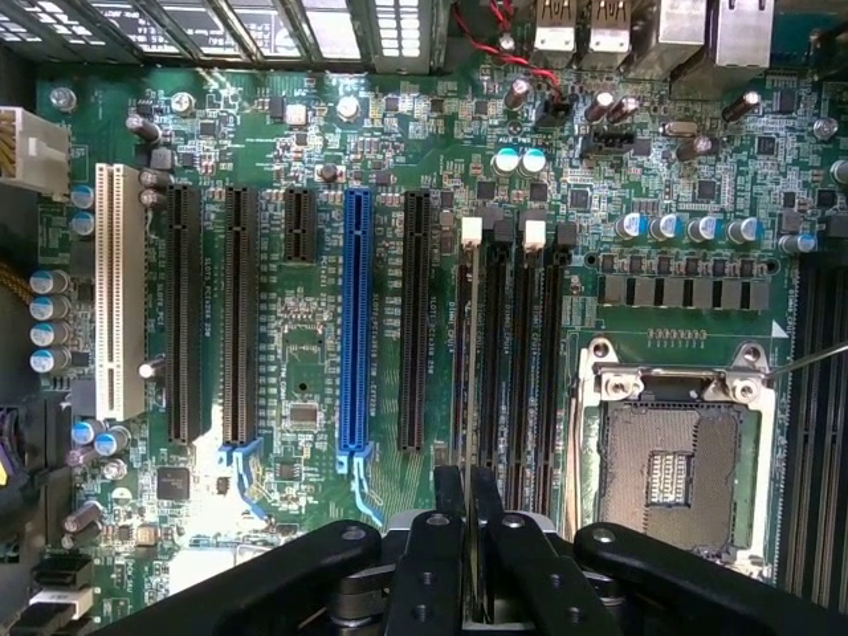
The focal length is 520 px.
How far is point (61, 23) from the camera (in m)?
0.155
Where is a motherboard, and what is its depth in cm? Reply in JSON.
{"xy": [304, 345], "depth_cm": 18.9}
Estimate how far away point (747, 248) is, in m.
0.187
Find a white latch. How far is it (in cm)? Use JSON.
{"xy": [472, 232], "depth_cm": 16.9}
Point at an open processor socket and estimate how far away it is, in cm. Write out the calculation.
Position in the image: (676, 464)
Endpoints: (566, 451), (771, 460)
Apparent size = sqrt((771 - 566)^2 + (460 - 451)^2) = 205 px
True size: about 7.7 cm
Distance from the camera = focal length * true size / apparent size = 520 * 7.7 / 205 = 19.5 cm
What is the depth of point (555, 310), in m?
0.185
